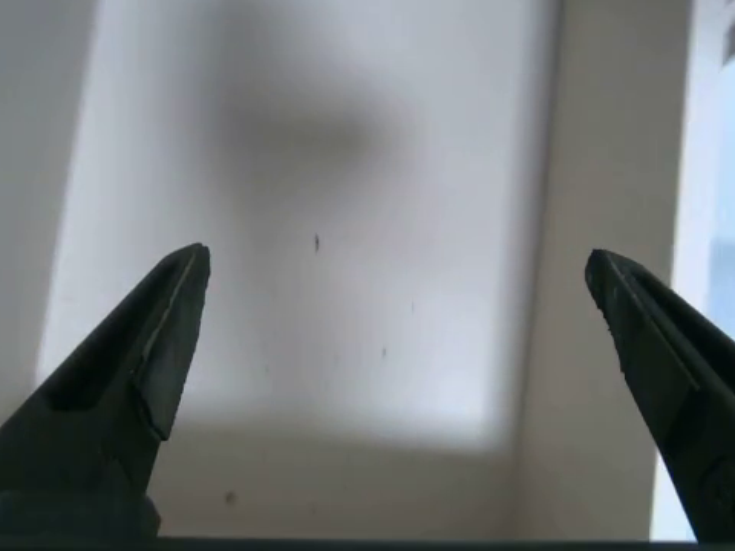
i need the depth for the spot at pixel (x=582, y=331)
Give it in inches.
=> It's roughly 11.2 in from the lens.
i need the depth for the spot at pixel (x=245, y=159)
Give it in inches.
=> It's roughly 13.7 in from the lens.
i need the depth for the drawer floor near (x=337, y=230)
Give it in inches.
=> It's roughly 13.9 in from the lens.
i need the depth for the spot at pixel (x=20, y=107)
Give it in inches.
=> It's roughly 10.6 in from the lens.
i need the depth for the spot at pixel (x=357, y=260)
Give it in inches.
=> It's roughly 13.9 in from the lens.
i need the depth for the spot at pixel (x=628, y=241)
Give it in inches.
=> It's roughly 10.0 in from the lens.
